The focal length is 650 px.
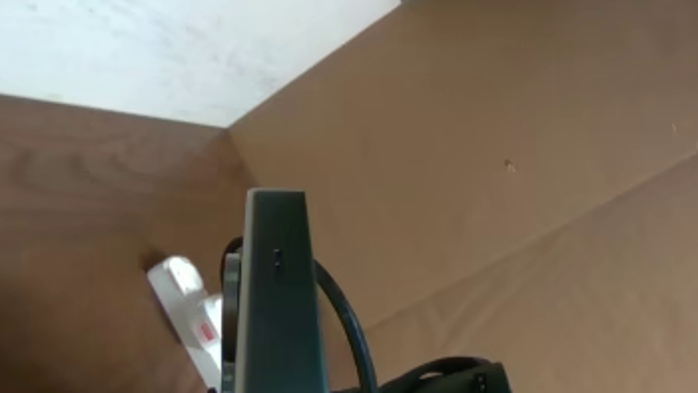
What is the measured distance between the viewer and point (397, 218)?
1.026 meters

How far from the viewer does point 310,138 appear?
1067 millimetres

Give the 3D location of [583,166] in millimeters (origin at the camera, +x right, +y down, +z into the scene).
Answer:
(323, -41, 939)

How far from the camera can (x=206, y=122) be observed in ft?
3.413

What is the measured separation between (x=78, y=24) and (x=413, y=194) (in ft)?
1.905

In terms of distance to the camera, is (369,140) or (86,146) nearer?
(86,146)

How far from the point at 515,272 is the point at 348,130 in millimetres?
335

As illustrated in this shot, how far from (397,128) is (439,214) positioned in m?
0.147

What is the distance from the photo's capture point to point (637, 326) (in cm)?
92.6

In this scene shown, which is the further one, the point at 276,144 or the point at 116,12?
the point at 276,144

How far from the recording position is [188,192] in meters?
0.858

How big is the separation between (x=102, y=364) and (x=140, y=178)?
28.9 cm

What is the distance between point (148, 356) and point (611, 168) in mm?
668

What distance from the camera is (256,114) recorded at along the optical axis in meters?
1.095

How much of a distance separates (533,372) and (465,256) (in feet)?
0.632

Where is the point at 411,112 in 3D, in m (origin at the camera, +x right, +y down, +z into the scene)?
(0.093, -0.128, 1.012)

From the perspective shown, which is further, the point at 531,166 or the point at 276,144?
the point at 276,144

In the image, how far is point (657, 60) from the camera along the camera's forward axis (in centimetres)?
90.2

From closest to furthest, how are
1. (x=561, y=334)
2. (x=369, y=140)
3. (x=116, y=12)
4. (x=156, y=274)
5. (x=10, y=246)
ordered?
(x=10, y=246)
(x=116, y=12)
(x=156, y=274)
(x=561, y=334)
(x=369, y=140)

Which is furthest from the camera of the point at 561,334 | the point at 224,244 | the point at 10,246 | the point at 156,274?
the point at 561,334

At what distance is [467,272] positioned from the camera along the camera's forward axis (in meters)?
0.994

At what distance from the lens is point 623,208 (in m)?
0.926

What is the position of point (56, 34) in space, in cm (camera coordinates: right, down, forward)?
(-26.7, -14.8, 57.1)
